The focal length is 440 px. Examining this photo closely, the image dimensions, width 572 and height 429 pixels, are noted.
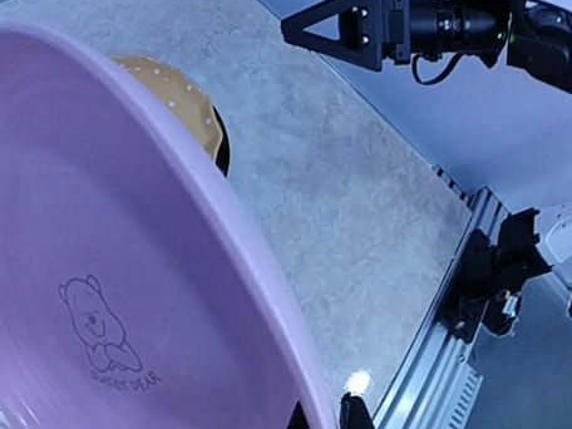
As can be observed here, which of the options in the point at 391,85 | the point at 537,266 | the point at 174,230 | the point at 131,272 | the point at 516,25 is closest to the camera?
the point at 174,230

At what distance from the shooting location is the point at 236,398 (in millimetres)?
120

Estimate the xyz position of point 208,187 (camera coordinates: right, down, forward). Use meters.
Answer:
(-0.012, -0.004, 0.071)

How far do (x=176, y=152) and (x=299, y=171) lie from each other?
0.50 m

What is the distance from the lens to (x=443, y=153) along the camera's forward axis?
0.76 metres

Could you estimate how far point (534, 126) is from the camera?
627 mm

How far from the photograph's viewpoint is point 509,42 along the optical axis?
12.76 inches

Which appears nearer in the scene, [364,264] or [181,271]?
[181,271]

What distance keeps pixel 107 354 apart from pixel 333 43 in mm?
268

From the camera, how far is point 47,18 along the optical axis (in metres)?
0.49

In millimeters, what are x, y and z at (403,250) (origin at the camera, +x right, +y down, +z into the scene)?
(160, 50, 592)

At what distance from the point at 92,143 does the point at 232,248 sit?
0.07m

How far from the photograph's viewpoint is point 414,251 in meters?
0.60

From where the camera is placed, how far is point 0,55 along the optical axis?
4.06 inches

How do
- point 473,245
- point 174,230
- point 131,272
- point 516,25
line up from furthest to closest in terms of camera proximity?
point 473,245, point 516,25, point 131,272, point 174,230

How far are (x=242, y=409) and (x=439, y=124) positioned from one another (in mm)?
702

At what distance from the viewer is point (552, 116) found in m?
0.60

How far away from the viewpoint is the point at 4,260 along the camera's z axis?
154 mm

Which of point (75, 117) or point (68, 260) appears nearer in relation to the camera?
point (75, 117)

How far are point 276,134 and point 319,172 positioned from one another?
0.08m

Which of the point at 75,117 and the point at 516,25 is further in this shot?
the point at 516,25

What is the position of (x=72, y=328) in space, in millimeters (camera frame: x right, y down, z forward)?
(-83, 44, 154)

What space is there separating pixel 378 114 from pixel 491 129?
0.638 ft
